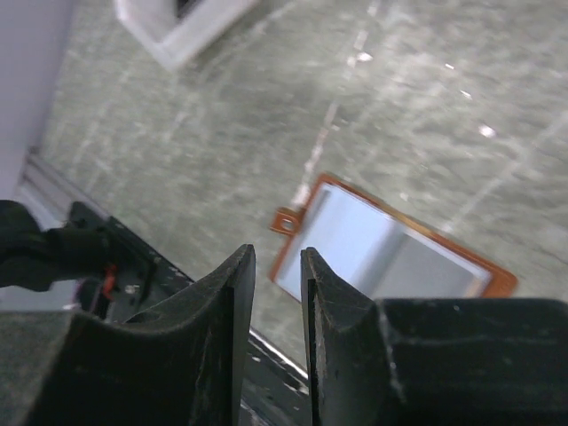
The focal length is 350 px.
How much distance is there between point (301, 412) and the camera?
11.41 inches

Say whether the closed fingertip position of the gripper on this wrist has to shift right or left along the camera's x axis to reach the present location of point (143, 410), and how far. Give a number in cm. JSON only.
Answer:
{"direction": "left", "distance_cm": 1.8}

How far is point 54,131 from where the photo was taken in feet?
1.831

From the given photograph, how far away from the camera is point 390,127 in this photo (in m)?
0.266

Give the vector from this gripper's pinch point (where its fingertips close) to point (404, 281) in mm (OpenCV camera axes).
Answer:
(82, 33, 93)

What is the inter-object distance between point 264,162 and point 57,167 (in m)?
0.408

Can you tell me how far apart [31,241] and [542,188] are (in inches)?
17.20

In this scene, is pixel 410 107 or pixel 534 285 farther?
pixel 410 107

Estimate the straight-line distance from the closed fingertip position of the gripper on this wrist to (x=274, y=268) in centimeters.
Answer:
16.8

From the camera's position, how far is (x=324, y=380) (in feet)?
0.208

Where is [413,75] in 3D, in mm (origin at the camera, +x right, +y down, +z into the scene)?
(91, -100, 259)

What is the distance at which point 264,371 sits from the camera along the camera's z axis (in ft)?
1.024

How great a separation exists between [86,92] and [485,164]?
0.534 meters

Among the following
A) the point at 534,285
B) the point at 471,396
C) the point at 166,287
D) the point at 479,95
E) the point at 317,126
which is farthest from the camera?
the point at 166,287

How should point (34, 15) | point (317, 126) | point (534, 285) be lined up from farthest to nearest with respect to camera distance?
point (34, 15)
point (317, 126)
point (534, 285)

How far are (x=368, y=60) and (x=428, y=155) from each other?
93 millimetres

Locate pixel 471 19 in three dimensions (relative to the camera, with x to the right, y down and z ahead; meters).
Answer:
(0.126, -0.132, 0.240)

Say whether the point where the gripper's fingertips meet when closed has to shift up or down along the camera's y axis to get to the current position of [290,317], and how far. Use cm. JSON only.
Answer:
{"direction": "down", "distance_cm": 7.6}

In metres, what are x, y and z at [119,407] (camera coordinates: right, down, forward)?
(-0.021, 0.024, 0.042)

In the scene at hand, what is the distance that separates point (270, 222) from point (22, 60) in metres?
0.517

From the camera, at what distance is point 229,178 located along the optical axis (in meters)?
0.350

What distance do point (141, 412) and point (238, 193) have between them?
29.9 cm

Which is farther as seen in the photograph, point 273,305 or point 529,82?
point 273,305

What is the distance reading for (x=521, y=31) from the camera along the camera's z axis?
8.81 inches

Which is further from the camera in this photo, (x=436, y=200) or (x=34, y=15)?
(x=34, y=15)

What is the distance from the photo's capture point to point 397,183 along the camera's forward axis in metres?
0.261

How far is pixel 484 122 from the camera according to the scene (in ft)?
0.762
